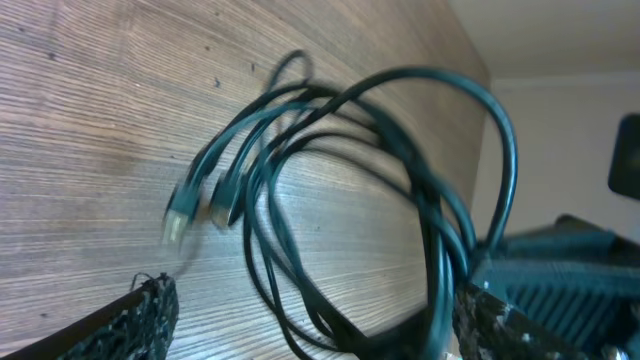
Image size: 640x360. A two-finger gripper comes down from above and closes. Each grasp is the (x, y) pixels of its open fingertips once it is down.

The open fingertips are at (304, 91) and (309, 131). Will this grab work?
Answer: Yes

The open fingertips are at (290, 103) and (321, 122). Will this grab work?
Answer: Yes

